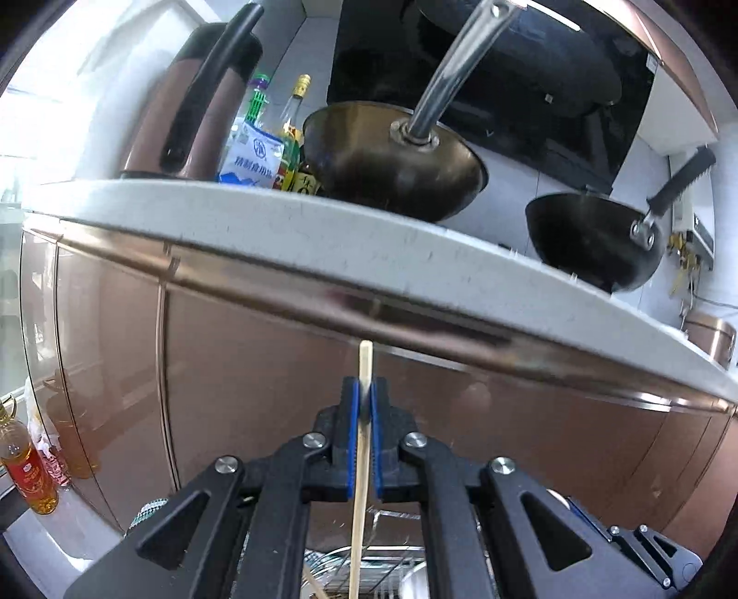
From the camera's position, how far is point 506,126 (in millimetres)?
583

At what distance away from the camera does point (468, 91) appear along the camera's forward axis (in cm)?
53.8

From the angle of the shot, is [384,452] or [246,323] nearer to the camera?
[384,452]

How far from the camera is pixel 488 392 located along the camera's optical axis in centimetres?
18.5

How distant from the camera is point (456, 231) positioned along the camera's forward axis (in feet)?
2.372

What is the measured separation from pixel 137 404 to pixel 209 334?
15.2 cm

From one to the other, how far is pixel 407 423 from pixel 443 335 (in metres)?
0.094

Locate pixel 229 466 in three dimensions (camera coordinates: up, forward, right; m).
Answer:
(-0.045, 0.066, -0.039)

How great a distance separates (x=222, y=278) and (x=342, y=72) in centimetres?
71.8

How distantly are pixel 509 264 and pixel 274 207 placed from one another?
6.11 inches

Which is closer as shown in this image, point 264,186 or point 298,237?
point 298,237

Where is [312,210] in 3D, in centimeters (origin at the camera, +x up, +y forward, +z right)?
(6.2, 16.7, -3.3)

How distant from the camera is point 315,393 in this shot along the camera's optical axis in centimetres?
19.5

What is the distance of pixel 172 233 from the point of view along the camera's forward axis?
0.177m

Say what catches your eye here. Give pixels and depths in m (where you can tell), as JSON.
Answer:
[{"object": "bronze steel-handled wok", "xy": [392, 161], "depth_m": 0.342}, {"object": "wire rack", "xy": [369, 559]}, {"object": "black wok", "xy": [595, 240], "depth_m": 0.342}, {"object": "thin pale wooden chopstick", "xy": [361, 460]}]

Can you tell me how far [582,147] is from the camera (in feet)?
1.737

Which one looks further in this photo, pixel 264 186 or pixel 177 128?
pixel 264 186

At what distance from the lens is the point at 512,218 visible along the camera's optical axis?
2.303ft
